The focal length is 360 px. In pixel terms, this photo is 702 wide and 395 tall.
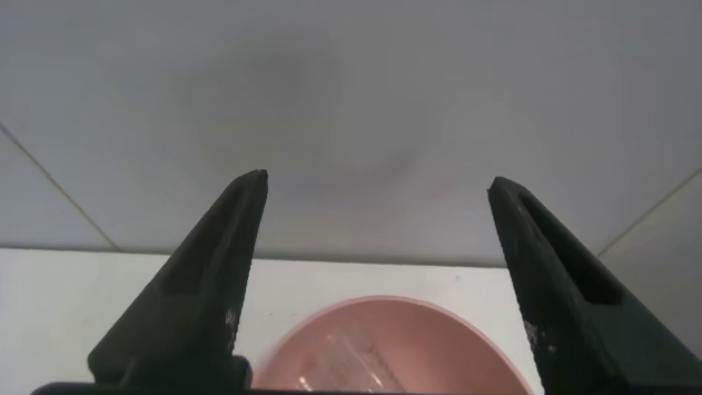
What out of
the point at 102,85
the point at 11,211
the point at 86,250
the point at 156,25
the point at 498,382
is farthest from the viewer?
the point at 86,250

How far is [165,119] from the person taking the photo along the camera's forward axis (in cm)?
18.8

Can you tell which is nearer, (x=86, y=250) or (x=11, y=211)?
(x=11, y=211)

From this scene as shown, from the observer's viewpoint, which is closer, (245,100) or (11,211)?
(245,100)

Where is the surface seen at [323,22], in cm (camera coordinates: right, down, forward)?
(-1.1, -7.1, 14.8)

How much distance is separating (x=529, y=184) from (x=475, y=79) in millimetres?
92

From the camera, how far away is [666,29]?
0.149 m

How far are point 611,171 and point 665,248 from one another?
0.125 m

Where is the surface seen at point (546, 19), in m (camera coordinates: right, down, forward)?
(0.079, -0.072, 0.146)

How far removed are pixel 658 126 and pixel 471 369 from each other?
165 mm

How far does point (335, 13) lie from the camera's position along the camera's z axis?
5.70 inches

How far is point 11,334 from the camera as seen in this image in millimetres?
250

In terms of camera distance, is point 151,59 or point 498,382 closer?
point 151,59

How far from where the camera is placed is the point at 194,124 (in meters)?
0.190

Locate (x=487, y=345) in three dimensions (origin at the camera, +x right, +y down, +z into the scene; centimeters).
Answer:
(7.4, 8.0, 19.5)

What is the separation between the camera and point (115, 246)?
0.292m

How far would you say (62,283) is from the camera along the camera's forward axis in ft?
0.899

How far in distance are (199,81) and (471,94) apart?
5.09 inches

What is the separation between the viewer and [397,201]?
0.240m

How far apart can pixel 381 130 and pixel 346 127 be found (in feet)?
0.060

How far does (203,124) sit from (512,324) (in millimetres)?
254

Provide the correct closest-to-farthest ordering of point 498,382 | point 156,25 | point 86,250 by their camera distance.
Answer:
point 156,25 < point 498,382 < point 86,250

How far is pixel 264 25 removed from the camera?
149 mm
